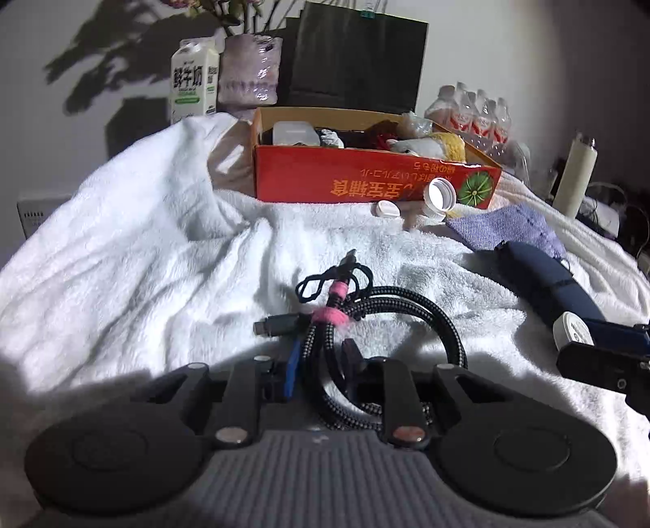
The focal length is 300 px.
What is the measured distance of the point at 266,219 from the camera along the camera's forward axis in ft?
0.747

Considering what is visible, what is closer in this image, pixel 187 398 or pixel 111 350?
pixel 187 398

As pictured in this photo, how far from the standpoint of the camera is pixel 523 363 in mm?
165

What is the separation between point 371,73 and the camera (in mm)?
487

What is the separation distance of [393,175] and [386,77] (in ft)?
1.031

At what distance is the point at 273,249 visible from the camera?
0.202 meters

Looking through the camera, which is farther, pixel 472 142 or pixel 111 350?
pixel 472 142

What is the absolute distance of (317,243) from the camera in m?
0.226

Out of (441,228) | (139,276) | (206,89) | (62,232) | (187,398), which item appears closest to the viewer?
(187,398)

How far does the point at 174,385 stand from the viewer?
2.99 inches

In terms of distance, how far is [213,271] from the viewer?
179mm

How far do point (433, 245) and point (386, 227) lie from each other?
0.259 feet

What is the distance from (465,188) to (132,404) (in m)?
0.400

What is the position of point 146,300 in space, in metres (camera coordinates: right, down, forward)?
(-0.104, 0.017, 0.158)

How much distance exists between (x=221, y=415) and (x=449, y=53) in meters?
0.787

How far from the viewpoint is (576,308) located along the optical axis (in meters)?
0.164

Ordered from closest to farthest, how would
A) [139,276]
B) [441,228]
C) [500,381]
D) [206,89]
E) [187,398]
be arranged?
[187,398] < [500,381] < [139,276] < [441,228] < [206,89]

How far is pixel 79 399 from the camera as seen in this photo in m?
0.101

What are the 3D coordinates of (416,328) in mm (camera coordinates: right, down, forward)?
(57, 34, 175)

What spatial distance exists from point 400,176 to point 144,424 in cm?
33.5

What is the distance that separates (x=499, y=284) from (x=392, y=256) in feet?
0.311

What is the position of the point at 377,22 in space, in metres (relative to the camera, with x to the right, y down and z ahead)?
(0.106, -0.481, 0.431)
